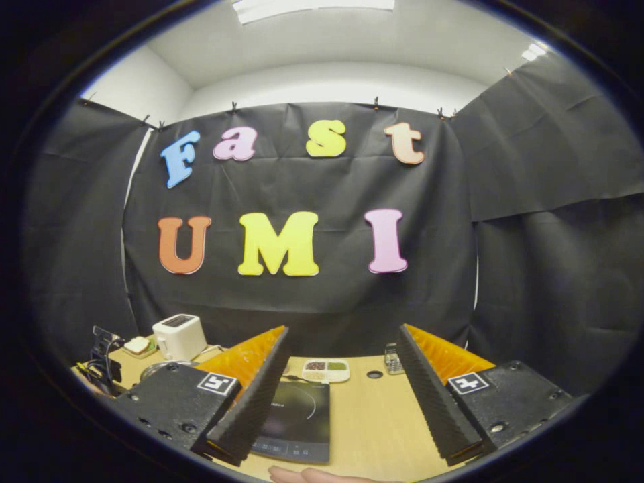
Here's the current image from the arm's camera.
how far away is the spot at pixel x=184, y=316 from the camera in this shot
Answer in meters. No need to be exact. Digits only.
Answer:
0.73
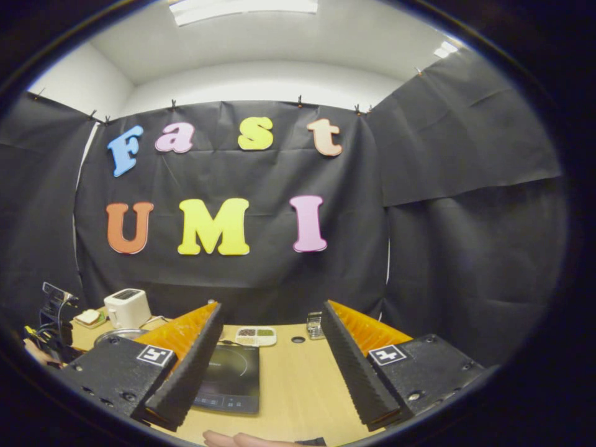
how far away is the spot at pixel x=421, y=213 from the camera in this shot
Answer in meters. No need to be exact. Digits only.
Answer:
0.78
